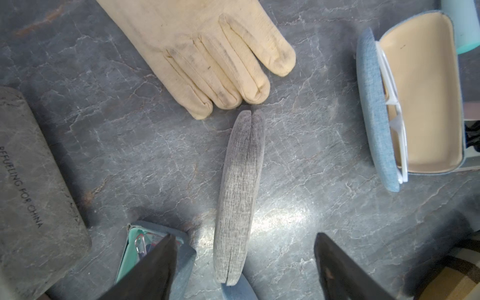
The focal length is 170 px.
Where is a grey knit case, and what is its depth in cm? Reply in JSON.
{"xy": [244, 157], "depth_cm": 14.1}
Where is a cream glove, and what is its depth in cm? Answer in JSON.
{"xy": [195, 40], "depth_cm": 17.2}
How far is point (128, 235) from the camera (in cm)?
18.1
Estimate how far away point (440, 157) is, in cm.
17.7
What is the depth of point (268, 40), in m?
0.178
